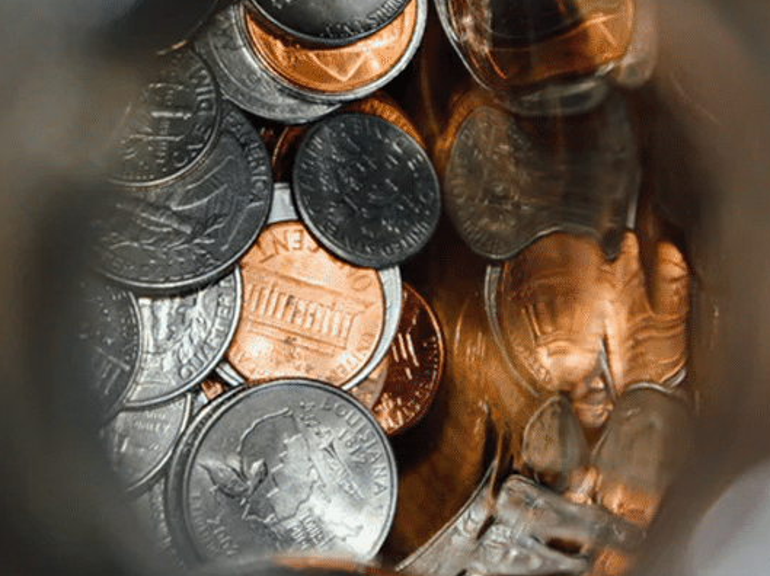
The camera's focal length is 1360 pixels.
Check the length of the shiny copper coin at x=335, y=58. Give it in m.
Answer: 0.017 meters
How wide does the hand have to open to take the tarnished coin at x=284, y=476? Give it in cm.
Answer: 2.5 centimeters
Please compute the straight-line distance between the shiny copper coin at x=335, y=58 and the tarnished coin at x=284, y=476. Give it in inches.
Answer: 1.8 inches
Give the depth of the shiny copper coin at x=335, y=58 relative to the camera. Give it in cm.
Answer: 15.2 centimeters
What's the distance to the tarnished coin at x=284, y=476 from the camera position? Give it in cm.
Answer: 14.8 centimeters
